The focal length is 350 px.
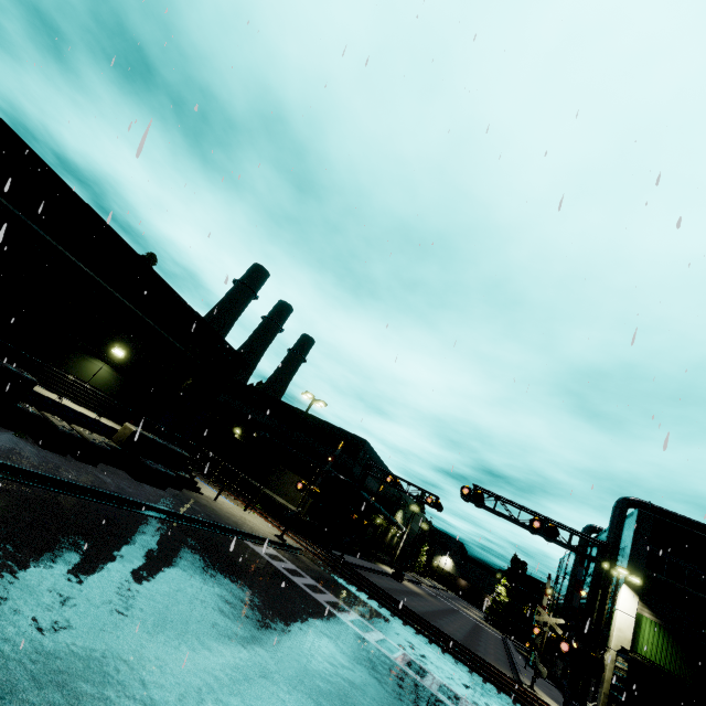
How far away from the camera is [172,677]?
6.15 m

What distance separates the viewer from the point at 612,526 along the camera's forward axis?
93.5ft

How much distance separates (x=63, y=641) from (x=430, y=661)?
18034 mm

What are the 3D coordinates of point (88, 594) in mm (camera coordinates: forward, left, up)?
(7000, 5239, -4780)

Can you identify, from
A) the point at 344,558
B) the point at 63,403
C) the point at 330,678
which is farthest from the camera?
the point at 344,558

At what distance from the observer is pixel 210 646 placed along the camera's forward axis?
303 inches

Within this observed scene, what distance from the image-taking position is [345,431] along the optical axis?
39469 millimetres

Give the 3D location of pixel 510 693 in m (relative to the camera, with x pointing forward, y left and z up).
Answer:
(18.52, -8.25, -17.85)

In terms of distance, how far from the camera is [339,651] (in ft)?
38.5

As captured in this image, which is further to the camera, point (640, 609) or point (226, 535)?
point (640, 609)

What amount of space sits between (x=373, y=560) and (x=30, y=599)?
53.3 m

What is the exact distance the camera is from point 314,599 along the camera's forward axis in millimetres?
15914

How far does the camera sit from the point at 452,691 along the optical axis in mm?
14859

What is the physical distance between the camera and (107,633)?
20.5ft

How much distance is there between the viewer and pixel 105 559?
861 centimetres

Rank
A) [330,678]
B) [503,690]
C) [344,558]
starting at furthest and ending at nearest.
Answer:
[344,558] > [503,690] > [330,678]

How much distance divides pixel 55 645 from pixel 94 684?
88 centimetres

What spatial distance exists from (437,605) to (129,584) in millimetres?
51305

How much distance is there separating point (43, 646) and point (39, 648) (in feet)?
0.24

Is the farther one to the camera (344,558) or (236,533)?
(344,558)

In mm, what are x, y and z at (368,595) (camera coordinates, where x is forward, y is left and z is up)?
(22781, -1032, -15627)

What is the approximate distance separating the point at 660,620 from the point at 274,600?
92.8 ft

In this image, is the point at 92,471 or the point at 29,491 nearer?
the point at 29,491
